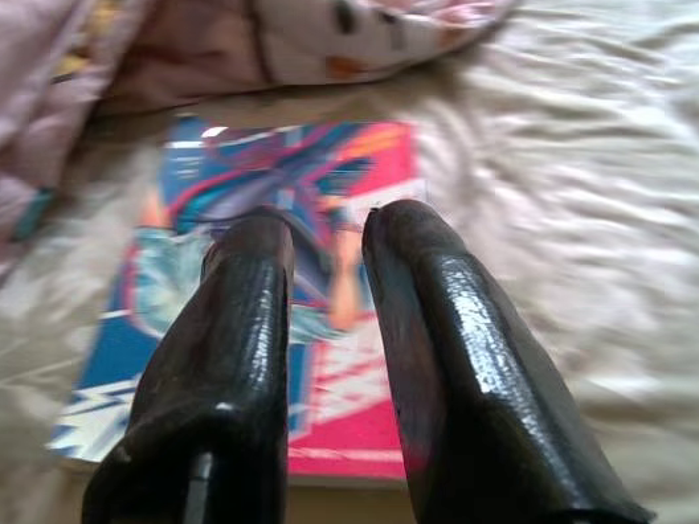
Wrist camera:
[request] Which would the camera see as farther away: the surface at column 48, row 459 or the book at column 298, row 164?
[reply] The book at column 298, row 164 is the farther one.
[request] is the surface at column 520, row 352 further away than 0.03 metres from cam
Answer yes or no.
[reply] Yes
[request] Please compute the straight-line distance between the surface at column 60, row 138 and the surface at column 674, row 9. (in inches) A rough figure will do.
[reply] 18 inches or so.
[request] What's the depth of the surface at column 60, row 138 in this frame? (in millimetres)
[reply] Roughly 268 millimetres.
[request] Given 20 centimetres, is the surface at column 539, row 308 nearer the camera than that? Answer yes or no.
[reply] No
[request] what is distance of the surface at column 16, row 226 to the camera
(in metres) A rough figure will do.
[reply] Roughly 0.26 metres from the viewpoint.
